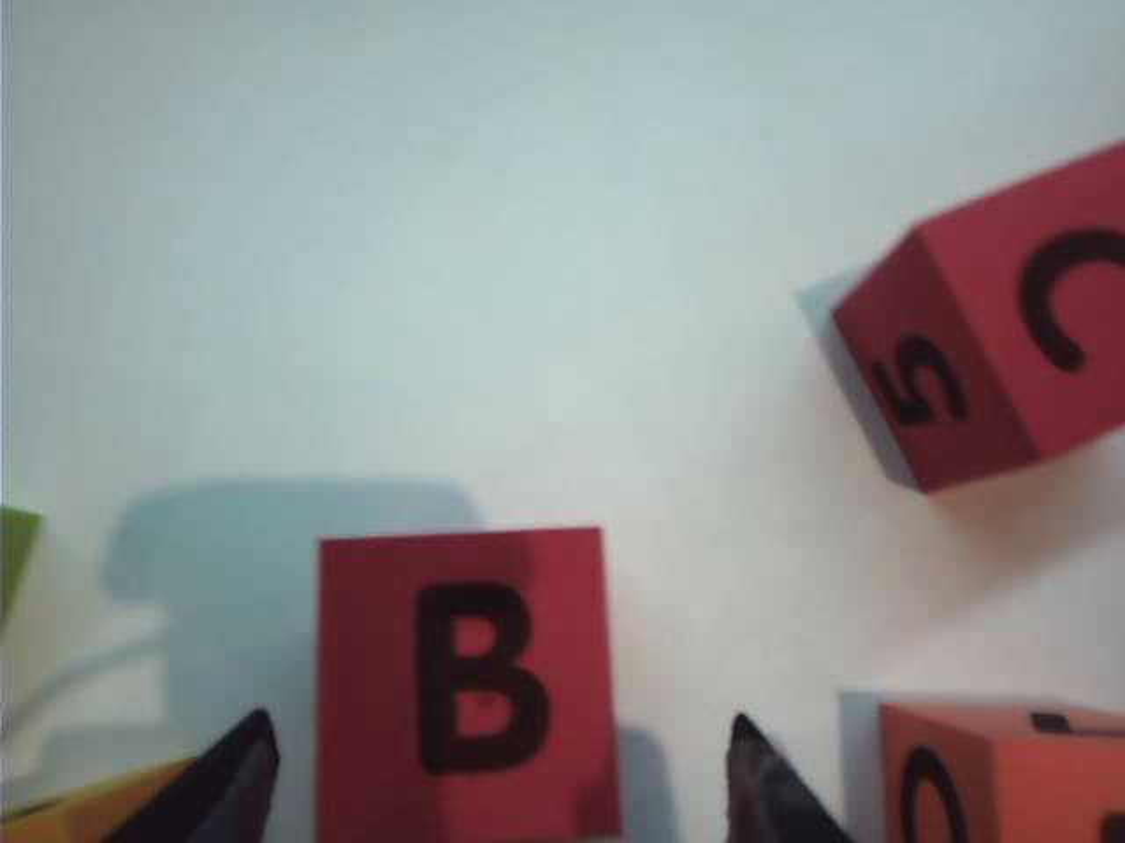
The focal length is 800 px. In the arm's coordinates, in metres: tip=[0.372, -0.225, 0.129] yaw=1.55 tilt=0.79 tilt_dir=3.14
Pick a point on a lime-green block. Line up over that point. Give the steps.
Lime-green block: pixel (21, 525)
Where the gripper would land: (524, 716)
Error right in the picture ≈ -0.120 m
Error up in the picture ≈ 0.036 m
Picture right, in the arm's axes = (cos(yaw), sin(yaw)) = (cos(1.55), sin(1.55)) = (0.021, 1.000)
Picture up, in the arm's axes = (-sin(yaw), cos(yaw)) = (-1.000, 0.021)
Move = error right · picture right + error up · picture up = -0.120 · (0.021, 1.000) + 0.036 · (-1.000, 0.021) = (-0.039, -0.119) m
Goal = tip + move = (0.372, -0.225) + (-0.039, -0.119) = (0.333, -0.344) m
Distance to move = √((-0.039)² + (-0.119)²) = 0.125 m
Lined up before moving (within 0.02 m)? 0.125 ≥ 0.02, so no
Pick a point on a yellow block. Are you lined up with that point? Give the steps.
Yellow block: pixel (83, 815)
Where the gripper would land: (524, 716)
Error right in the picture ≈ -0.074 m
Error up in the picture ≈ -0.018 m
Picture right, in the arm's axes = (cos(yaw), sin(yaw)) = (cos(1.55), sin(1.55)) = (0.021, 1.000)
Picture up, in the arm's axes = (-sin(yaw), cos(yaw)) = (-1.000, 0.021)
Move = error right · picture right + error up · picture up = -0.074 · (0.021, 1.000) + (-0.018) · (-1.000, 0.021) = (0.016, -0.074) m
Goal = tip + move = (0.372, -0.225) + (0.016, -0.074) = (0.388, -0.299) m
Distance to move = √(0.016² + (-0.074)²) = 0.076 m
Lined up (within 0.02 m)? 0.076 ≥ 0.02, so no
